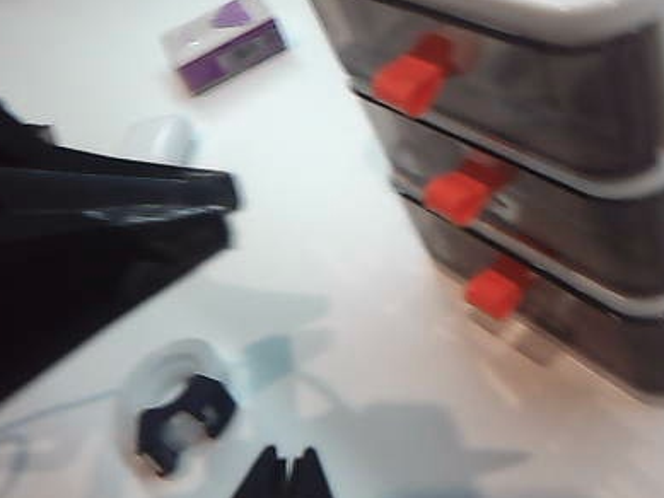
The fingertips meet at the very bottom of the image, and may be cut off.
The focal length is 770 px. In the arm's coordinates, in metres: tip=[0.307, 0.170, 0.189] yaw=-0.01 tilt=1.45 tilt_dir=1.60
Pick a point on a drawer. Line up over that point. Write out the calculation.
Drawer: pixel (577, 108)
Going straight down, the gripper lands: below the image
Error right in the image: about 0.051 m
Error up in the image: about 0.109 m
Image right, in the arm's axes = (cos(yaw), sin(yaw)) = (cos(-0.01), sin(-0.01)) = (1.000, -0.010)
Image up, in the arm's axes = (-sin(yaw), cos(yaw)) = (0.010, 1.000)
Move = error right * image right + error up * image up = 0.051 * (1.000, -0.010) + 0.109 * (0.010, 1.000) = (0.052, 0.108) m
New position = tip + move = (0.307, 0.170) + (0.052, 0.108) = (0.359, 0.278) m
Length of the move = sqrt(0.052^2 + 0.108^2) = 0.120 m
Lined up before the move (within 0.02 m)? 0.120 >= 0.02, so no
